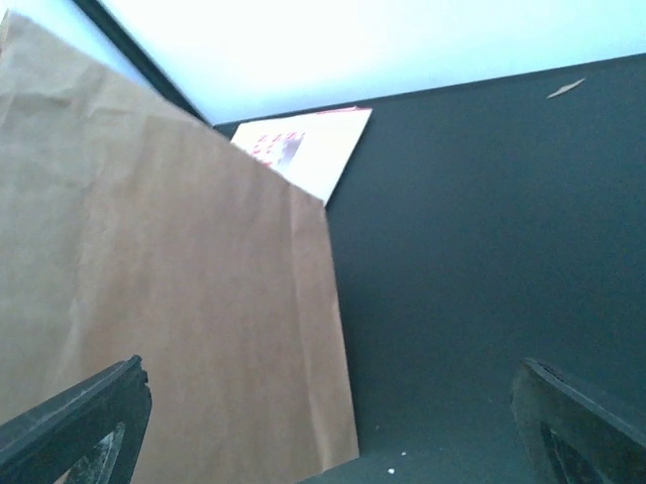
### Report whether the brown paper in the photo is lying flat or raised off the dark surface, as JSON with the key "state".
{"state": "raised"}

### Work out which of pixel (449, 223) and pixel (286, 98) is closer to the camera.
pixel (449, 223)

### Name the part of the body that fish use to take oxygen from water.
their gills

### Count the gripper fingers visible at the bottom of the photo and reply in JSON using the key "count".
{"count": 2}

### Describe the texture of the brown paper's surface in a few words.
slightly creased and wrinkled

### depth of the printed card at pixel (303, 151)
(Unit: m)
0.64

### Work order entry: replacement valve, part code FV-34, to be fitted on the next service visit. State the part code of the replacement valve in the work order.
FV-34

